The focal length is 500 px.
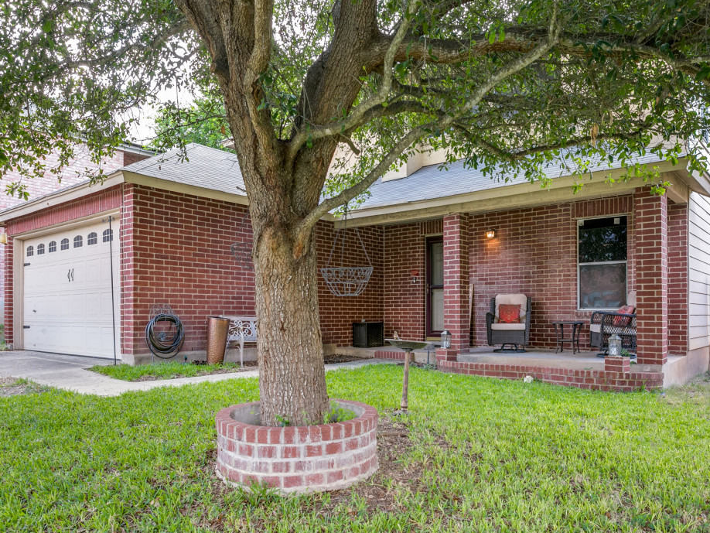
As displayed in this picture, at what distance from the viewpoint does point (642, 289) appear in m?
6.28

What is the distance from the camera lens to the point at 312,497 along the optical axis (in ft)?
9.27

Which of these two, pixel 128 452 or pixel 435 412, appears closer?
pixel 128 452

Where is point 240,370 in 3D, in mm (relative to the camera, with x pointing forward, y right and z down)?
(7505, -1699, 1549)

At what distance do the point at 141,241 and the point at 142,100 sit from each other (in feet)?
8.59

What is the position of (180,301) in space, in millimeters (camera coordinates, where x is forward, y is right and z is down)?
(7923, -2716, 543)

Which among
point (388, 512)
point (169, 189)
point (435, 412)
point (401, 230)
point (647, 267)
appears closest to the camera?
point (388, 512)

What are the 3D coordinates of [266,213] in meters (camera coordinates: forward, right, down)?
(3.21, -0.56, -0.34)

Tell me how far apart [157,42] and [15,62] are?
1.18 meters

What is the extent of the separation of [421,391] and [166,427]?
2.84 meters

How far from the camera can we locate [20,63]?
4.68 m

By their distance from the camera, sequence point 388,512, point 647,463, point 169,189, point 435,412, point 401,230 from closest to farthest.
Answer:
point 388,512, point 647,463, point 435,412, point 169,189, point 401,230

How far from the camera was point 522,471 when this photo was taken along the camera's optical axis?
317 cm

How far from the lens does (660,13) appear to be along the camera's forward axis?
299 cm

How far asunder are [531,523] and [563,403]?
3.09 m

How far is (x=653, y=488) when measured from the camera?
2867 mm

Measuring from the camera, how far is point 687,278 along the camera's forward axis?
6997 millimetres

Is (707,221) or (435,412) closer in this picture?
(435,412)

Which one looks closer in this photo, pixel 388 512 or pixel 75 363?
pixel 388 512

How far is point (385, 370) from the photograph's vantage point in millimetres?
7547

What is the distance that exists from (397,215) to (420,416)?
493cm

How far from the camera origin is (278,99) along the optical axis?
2.93 m

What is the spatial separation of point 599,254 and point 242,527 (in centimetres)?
743
